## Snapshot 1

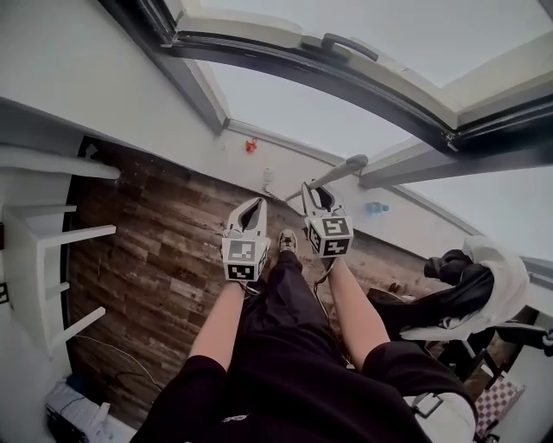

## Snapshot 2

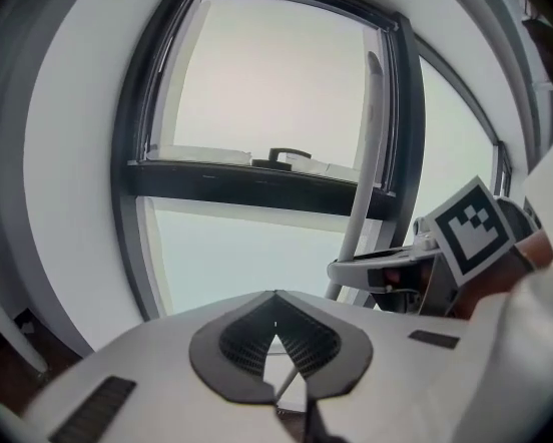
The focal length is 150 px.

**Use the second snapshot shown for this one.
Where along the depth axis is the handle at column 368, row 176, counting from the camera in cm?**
About 16.0 centimetres

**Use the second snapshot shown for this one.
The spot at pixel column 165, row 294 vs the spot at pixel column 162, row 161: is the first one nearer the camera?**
No

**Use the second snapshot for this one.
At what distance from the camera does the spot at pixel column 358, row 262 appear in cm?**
About 15.4 centimetres

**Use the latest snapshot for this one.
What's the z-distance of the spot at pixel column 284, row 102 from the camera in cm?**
About 39.1 centimetres

